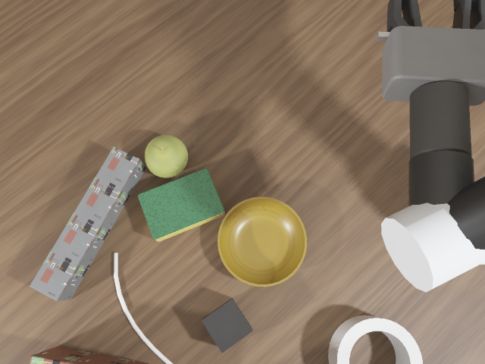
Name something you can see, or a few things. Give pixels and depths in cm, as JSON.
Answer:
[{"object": "sponge", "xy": [181, 205], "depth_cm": 56.6}, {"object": "bowl", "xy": [262, 241], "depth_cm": 58.7}]

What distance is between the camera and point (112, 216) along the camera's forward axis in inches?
22.47

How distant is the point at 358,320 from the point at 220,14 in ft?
1.663

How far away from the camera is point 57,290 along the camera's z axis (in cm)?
52.4

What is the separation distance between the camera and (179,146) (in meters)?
0.571

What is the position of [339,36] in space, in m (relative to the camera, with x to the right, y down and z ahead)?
(0.156, -0.235, 0.672)

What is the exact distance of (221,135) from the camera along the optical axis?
62.8cm

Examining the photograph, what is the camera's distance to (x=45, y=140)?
0.619 meters

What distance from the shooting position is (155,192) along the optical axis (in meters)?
0.569

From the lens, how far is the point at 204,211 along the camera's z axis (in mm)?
564

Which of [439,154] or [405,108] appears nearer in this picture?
[439,154]

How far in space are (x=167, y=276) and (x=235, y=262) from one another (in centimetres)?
9.6

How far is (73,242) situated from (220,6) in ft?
1.419

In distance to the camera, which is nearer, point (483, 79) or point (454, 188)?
point (454, 188)

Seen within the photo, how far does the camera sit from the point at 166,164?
1.844 feet

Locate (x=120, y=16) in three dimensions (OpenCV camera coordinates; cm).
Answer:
(-19.8, -26.8, 67.2)

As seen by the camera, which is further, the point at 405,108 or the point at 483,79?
the point at 405,108

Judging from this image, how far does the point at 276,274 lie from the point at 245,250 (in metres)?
0.054
